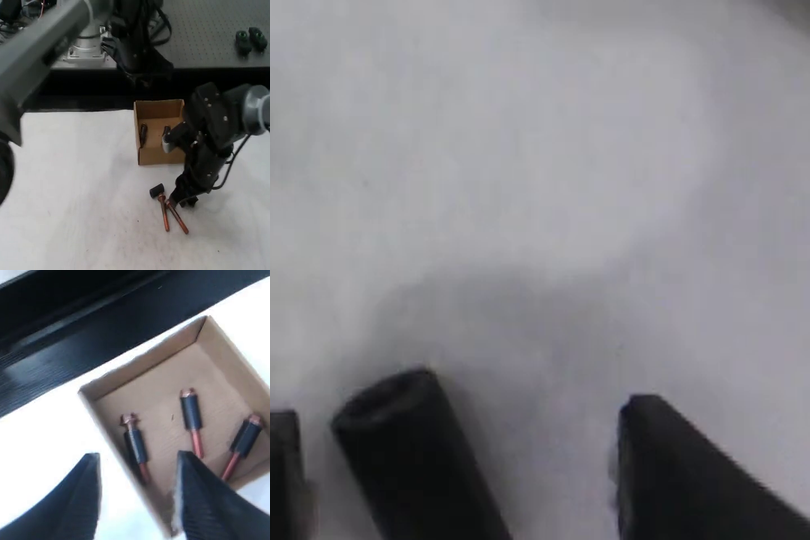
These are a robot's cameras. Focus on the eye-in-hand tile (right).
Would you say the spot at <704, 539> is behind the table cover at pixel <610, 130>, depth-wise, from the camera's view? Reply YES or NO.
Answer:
NO
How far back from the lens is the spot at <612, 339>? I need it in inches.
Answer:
5 in
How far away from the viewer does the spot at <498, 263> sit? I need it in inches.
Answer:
5 in
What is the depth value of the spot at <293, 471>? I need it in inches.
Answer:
4 in
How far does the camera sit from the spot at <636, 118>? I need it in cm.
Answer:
12 cm
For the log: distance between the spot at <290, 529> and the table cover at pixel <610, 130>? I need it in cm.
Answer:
7 cm
